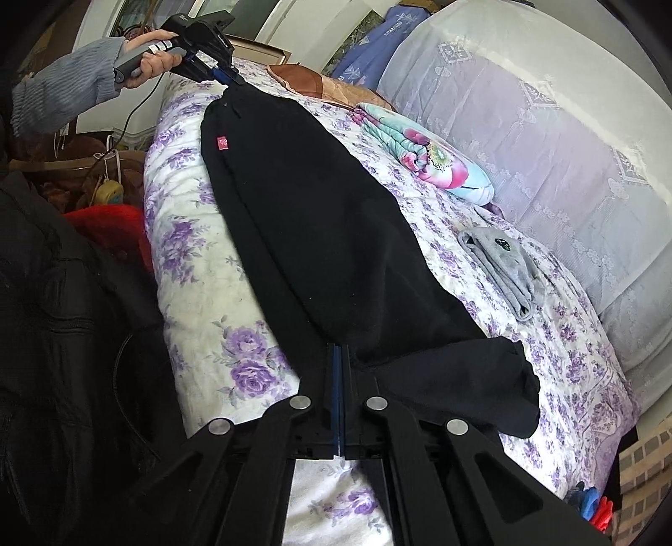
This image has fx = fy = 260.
Estimate how far from the lens the purple-flowered cover near (189, 252) is. -> 0.160 m.
If you measured from the camera, how much farther would pixel (161, 161) be than pixel (339, 320)? -> 0.062 m.
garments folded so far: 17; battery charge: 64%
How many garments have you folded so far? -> I have folded 17 garments so far.
Determine whether the folded grey garment near (504, 269) is positioned at a distance of less than 0.77 m from the camera. -> Yep.
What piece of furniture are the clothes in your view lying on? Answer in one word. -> Bed
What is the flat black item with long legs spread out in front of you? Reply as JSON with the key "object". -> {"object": "pants"}
Is pixel (450, 259) farther from the camera than the small red label near (222, 143)? -> Yep.
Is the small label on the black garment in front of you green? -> No, the small label on the black garment is red.
